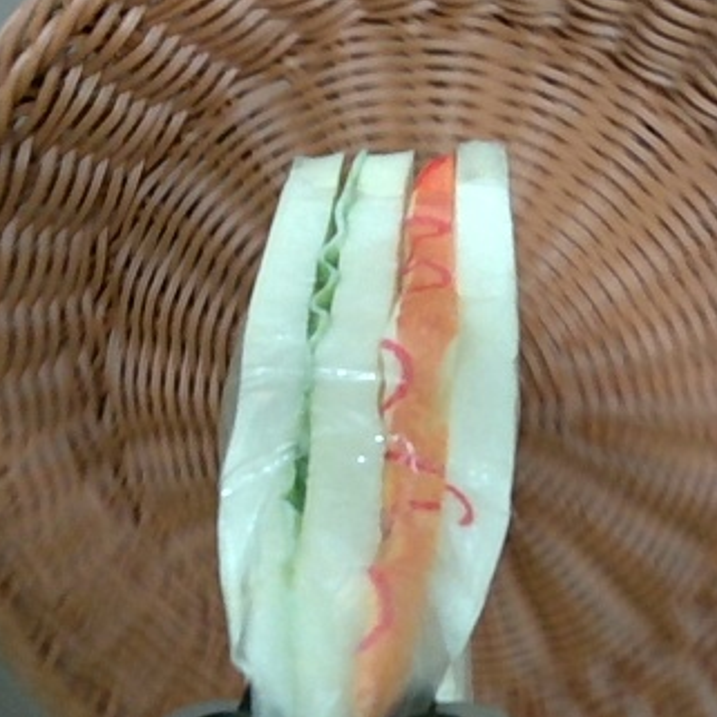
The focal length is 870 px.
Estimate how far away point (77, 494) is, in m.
0.28
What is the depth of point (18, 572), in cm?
26.1
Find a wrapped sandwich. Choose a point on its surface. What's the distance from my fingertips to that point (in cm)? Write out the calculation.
Where the fingertips would meet: pixel (355, 664), depth ≈ 16.3 cm
Wrapped sandwich: pixel (369, 510), depth ≈ 13.9 cm
Ahead = object depth - fingertip depth = 13.9 - 16.3 = -2.4 cm
Right of the fingertips ≈ 0.4 cm
Down from the fingertips ≈ -3.3 cm
Distance = sqrt(ahead^2 + right^2 + down^2) = sqrt((-2.4)^2 + 0.4^2 + (-3.3)^2) = 4.1 cm
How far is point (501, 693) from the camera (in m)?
0.28
